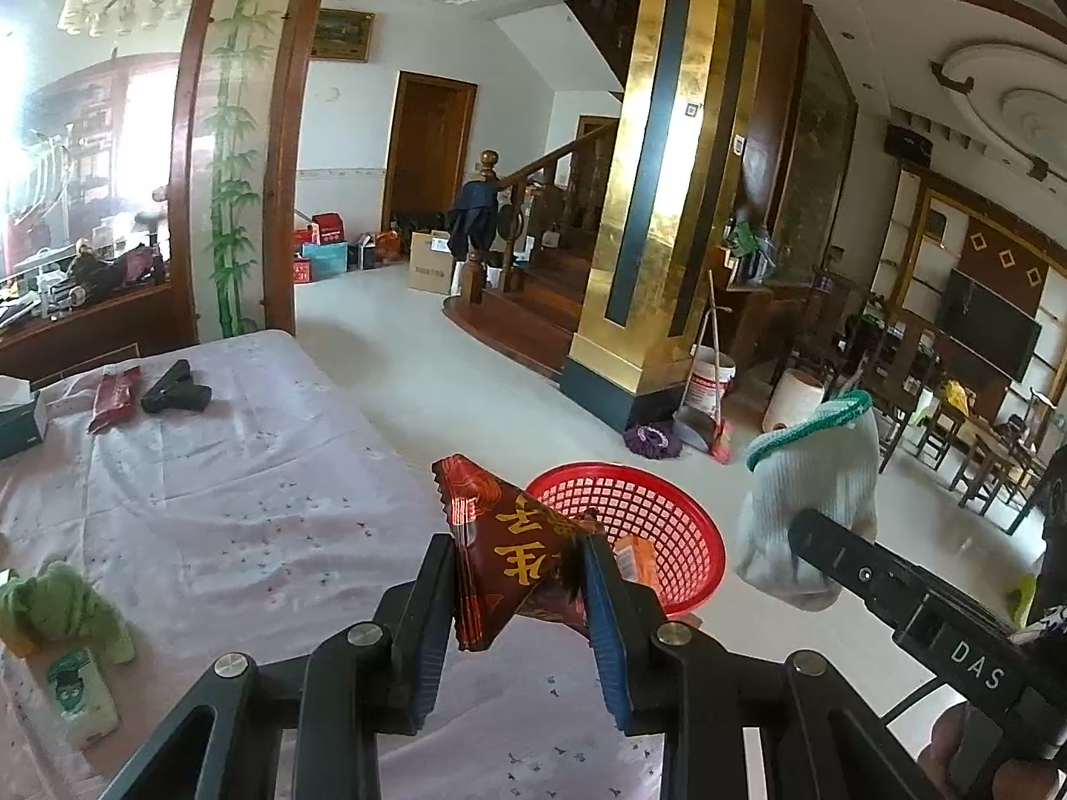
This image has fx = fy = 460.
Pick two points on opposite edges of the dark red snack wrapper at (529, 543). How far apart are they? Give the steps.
True size: about 2.8 cm
Edges: (458, 554), (571, 538)
Size in the image = sqrt((571 - 458)^2 + (554 - 538)^2) = 114 px
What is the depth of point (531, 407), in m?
2.26
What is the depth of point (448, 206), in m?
4.68
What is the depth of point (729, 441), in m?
2.23
